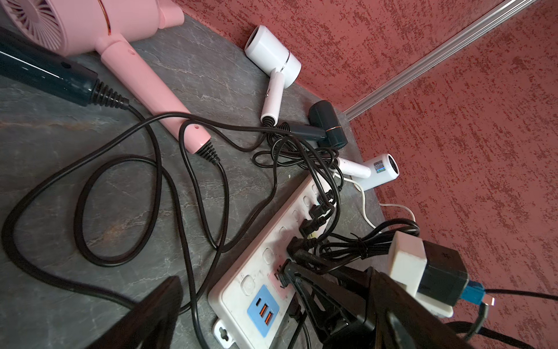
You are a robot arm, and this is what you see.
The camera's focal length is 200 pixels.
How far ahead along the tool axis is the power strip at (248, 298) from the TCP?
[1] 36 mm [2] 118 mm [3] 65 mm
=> 3
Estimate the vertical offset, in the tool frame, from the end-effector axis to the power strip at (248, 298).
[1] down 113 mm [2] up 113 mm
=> 1
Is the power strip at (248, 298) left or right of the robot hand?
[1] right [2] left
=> 2
